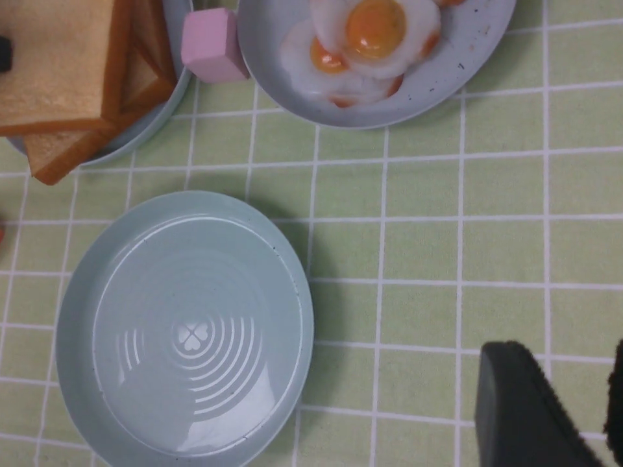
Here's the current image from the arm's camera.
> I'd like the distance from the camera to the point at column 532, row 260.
0.334 metres
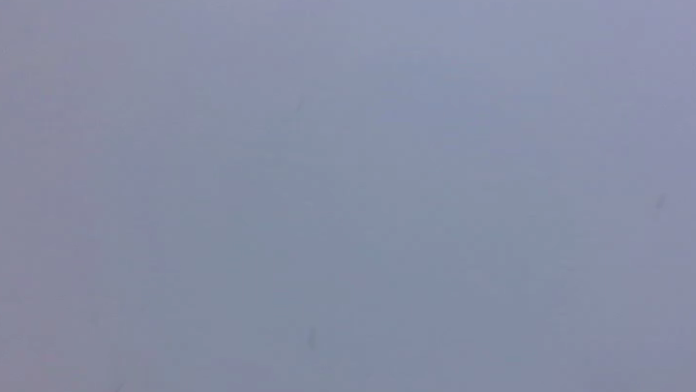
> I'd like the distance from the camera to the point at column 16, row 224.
0.497 metres
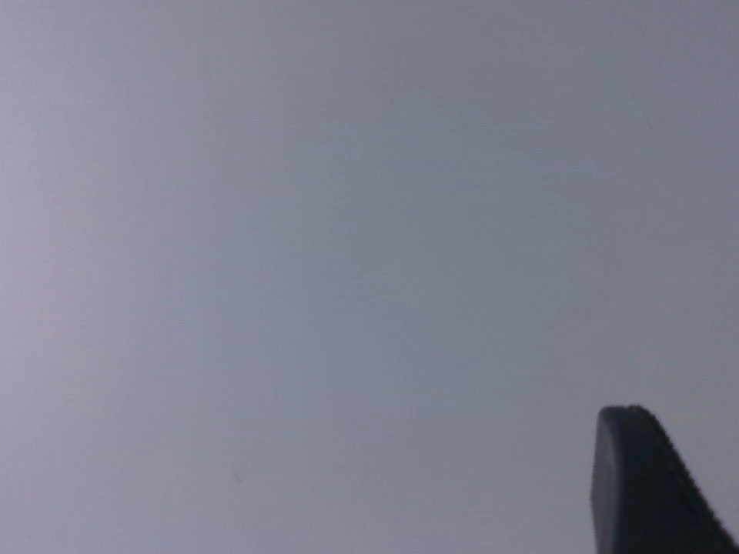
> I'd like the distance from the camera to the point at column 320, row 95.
0.508 metres
